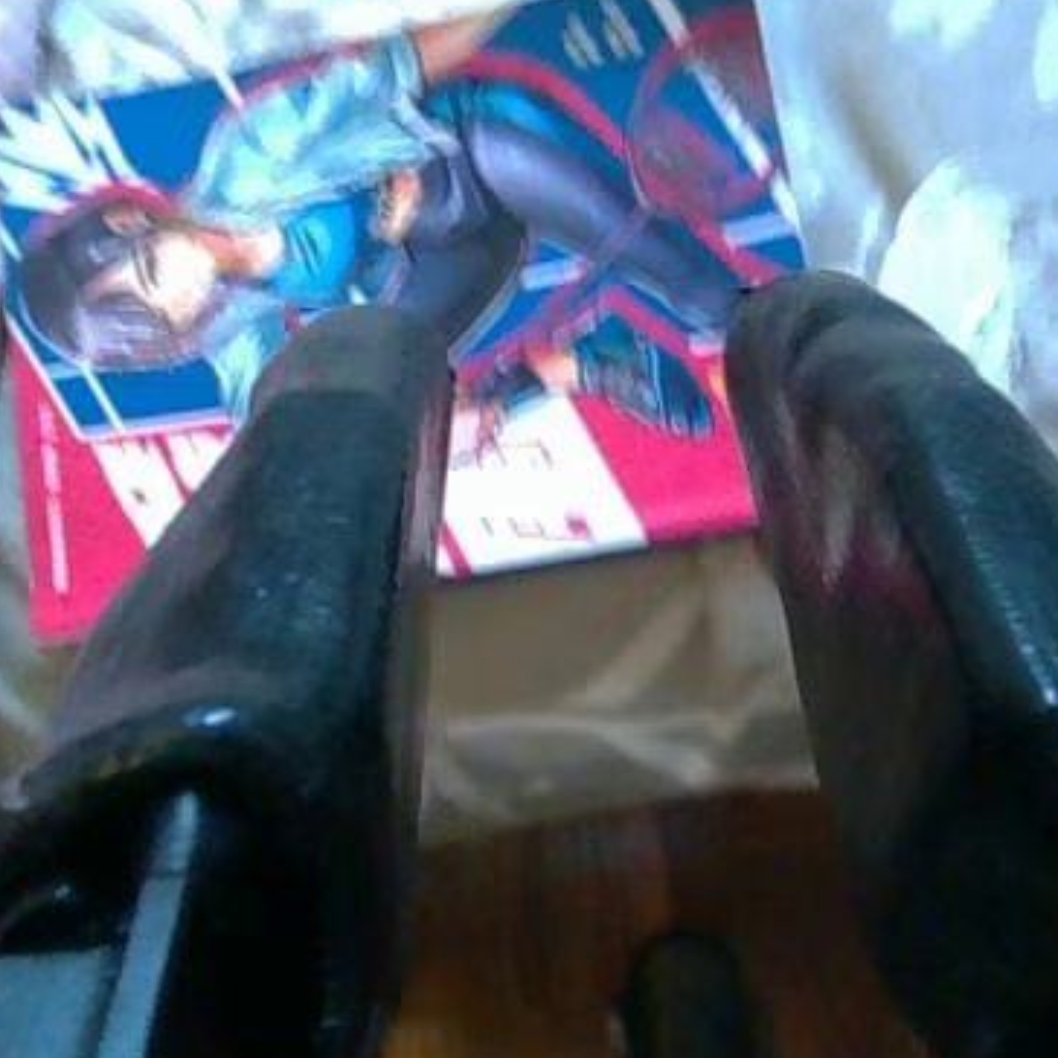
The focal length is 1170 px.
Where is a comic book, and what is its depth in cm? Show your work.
Pixel: (544, 175)
Opposite edges: (12, 364), (794, 231)
Apparent size = sqrt((794 - 12)**2 + (364 - 231)**2) = 793 px
Physical size ~ 19.9 cm
Distance = focal length * physical size / apparent size = 1170 * 19.9 / 793 = 29.4 cm
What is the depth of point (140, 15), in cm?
32.8
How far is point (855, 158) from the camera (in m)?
0.301
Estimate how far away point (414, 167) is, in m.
0.298
